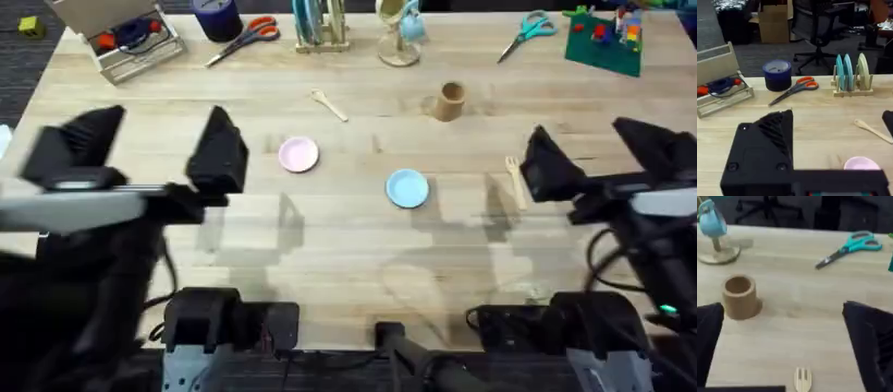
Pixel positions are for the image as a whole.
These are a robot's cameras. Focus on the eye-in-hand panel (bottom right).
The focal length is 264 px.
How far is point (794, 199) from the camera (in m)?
2.86
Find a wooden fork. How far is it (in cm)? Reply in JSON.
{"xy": [801, 383], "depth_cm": 37.6}
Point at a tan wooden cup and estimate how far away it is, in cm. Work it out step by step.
Location: (739, 298)
Edges: (734, 276), (747, 318)
Span in the image = sqrt((747 - 734)^2 + (318 - 276)^2) = 44 px
Physical span ≈ 7.8 cm
Distance = focal length * physical span / span in the image = 264 * 7.8 / 44 = 46.8 cm
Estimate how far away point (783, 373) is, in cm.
38.9
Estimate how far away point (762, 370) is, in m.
0.39
